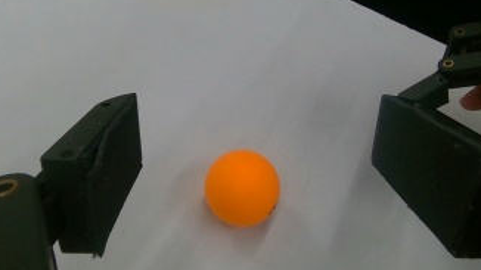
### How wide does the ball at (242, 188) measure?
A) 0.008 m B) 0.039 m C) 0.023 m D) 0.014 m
B

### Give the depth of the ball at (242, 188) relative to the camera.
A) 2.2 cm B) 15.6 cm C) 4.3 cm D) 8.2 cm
B

